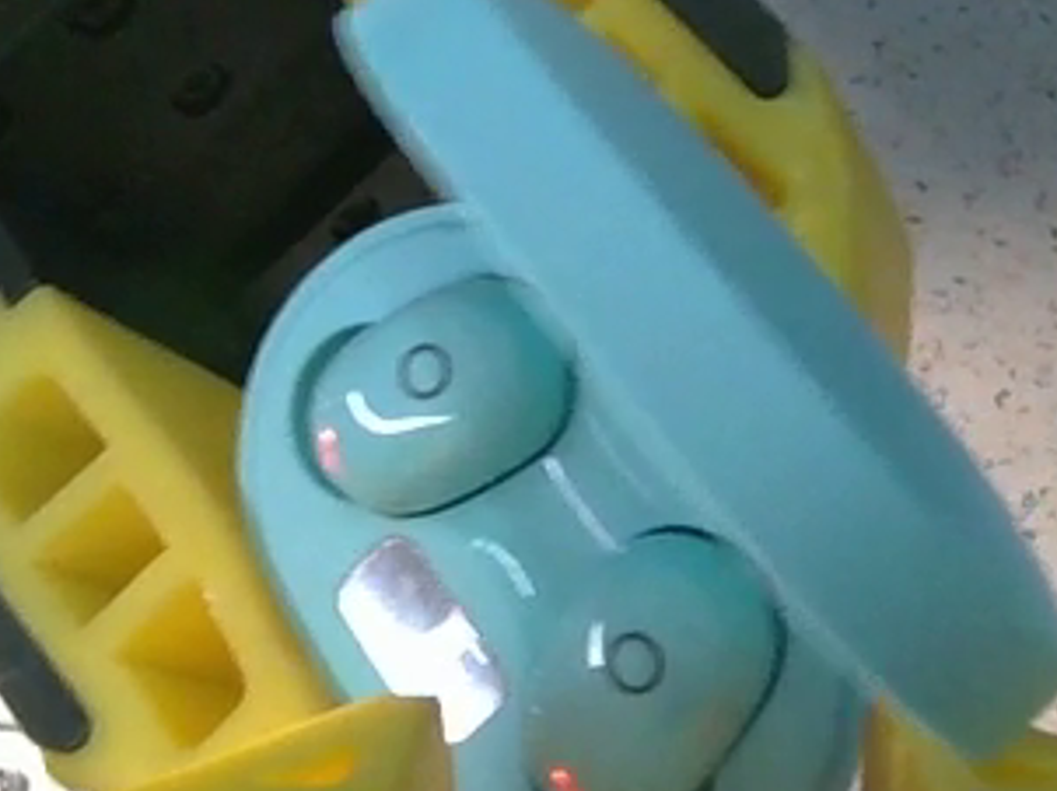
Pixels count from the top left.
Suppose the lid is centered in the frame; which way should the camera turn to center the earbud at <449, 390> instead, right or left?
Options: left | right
left
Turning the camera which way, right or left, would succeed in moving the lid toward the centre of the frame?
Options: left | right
right
